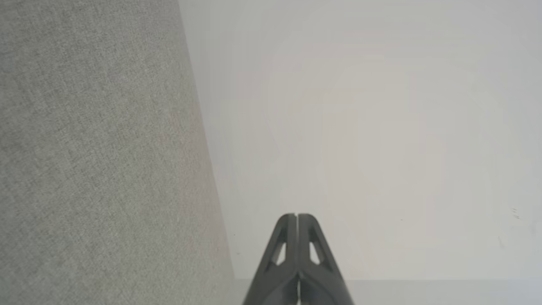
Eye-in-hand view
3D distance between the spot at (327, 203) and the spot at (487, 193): 0.307 meters
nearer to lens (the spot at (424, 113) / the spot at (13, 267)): the spot at (13, 267)
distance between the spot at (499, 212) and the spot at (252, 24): 0.581 meters
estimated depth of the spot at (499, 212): 0.573 meters
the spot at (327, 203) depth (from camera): 0.651 meters
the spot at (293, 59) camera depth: 0.545 meters
